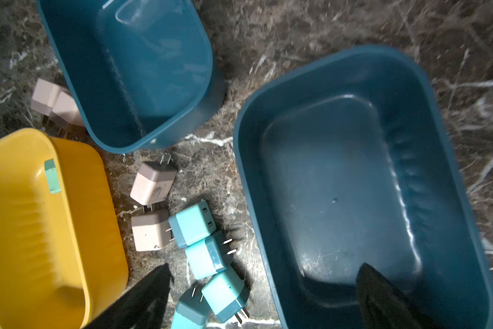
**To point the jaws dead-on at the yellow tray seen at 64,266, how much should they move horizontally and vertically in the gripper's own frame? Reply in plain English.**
Aligning the claw with the yellow tray seen at 64,266 in the gripper's own frame takes 12.6 inches left and 7.1 inches down.

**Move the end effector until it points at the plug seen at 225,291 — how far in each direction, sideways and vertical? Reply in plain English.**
To line the gripper up with the plug seen at 225,291, it should move 1.7 inches left and 5.2 inches down.

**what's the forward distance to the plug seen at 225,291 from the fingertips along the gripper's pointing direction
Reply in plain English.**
The approach-axis offset between the TCP and the plug seen at 225,291 is 2.8 inches.

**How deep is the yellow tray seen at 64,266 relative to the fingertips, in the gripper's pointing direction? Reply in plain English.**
Only counting the approach direction, the yellow tray is forward of the fingertip plane by 5.3 inches.

